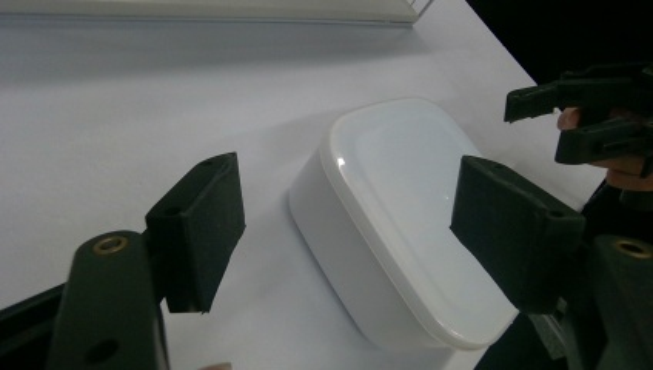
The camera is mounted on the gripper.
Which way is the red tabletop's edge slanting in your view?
The tabletop is white, not red; its edge slants down to the right.
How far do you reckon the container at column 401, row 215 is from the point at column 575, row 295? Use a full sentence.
The point at column 575, row 295 lies at a distance from the container at column 401, row 215 of about 8.2 cm.
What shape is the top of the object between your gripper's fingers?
It is a rectangle with rounded corners.
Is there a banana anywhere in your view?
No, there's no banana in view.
